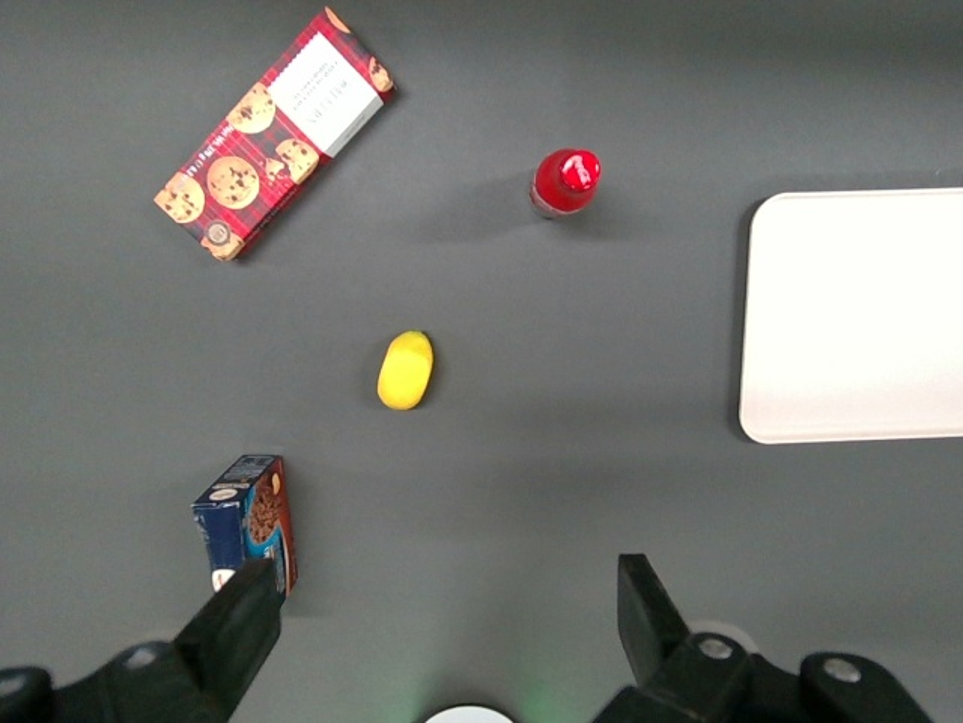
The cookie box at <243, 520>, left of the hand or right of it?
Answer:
left
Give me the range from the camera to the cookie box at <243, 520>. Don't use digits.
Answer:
fifty-three centimetres
